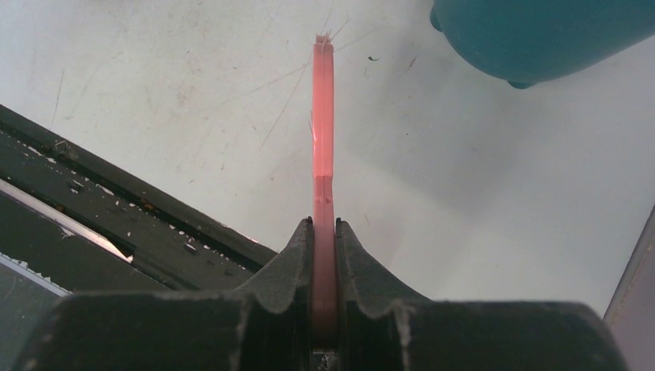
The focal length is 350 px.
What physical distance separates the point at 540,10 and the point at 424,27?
16.9 cm

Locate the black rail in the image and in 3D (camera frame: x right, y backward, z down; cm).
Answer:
(107, 194), at (-25.5, -40.0, 1.1)

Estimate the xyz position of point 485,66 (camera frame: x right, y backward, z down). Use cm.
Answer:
(16.7, -36.1, -12.6)

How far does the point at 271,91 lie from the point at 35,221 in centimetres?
30.9

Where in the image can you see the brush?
(323, 137)

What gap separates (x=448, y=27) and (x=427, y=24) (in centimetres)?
4.9

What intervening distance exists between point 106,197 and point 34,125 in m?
0.13

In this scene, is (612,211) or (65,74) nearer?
(612,211)

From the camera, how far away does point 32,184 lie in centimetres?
40.3

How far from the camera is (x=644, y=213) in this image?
385mm

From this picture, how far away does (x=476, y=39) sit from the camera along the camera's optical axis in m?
0.33

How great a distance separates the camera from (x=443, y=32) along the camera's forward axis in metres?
0.41

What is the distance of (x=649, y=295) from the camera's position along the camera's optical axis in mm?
381

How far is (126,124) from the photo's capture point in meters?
0.41

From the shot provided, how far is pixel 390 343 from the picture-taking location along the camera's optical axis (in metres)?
0.03

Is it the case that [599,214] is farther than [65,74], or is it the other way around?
[65,74]

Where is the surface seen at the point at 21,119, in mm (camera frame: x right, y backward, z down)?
(-366, -412, -79)

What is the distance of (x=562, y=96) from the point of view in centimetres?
39.7
